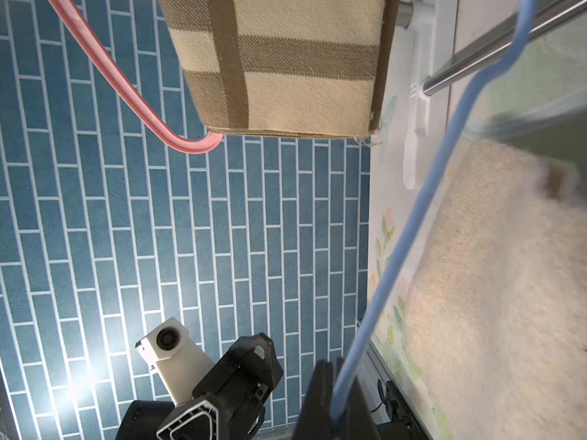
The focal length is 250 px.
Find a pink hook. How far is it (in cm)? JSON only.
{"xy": [68, 13], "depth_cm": 21.7}
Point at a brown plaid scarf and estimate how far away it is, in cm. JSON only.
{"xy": [284, 63], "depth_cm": 24.9}
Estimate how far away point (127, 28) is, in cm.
49.7
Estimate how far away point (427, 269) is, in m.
0.225
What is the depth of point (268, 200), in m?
0.611
